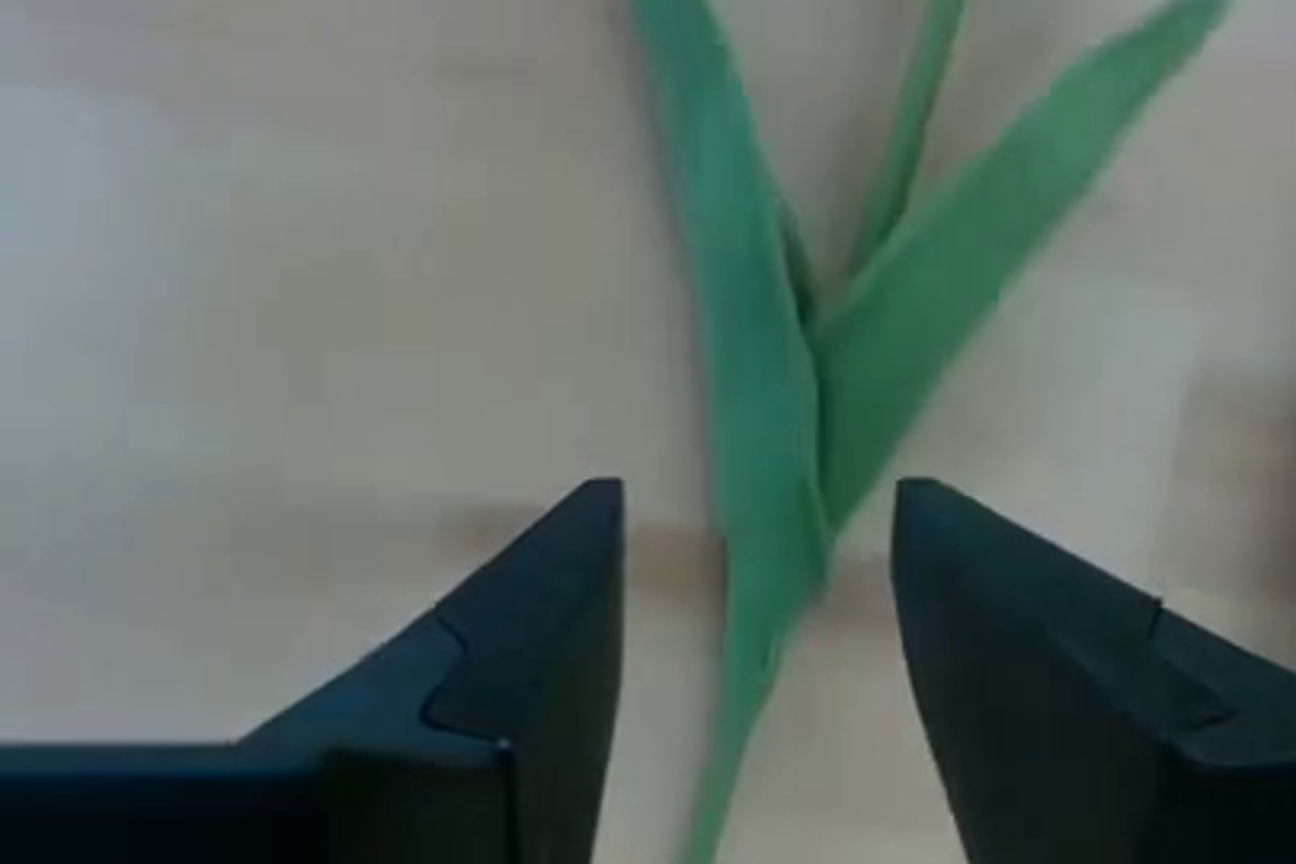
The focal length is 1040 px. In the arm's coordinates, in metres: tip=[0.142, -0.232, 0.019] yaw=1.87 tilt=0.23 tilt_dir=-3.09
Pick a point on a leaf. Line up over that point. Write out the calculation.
Leaf: pixel (916, 305)
Where the gripper would land: (751, 463)
Offset right in the image ≈ 0.021 m
Offset up in the image ≈ 0.021 m
Image right, in the arm's axes = (cos(yaw), sin(yaw)) = (cos(1.87), sin(1.87)) = (-0.295, 0.956)
Image up, in the arm's axes = (-sin(yaw), cos(yaw)) = (-0.956, -0.295)
Move = offset right * image right + offset up * image up = 0.021 * (-0.295, 0.956) + 0.021 * (-0.956, -0.295) = (-0.026, 0.014) m
Goal = tip + move = (0.142, -0.232) + (-0.026, 0.014) = (0.116, -0.218) m
Distance to move = sqrt((-0.026)^2 + 0.014^2) = 0.030 m
Lined up before the move (within 0.02 m)? 0.030 >= 0.02, so no
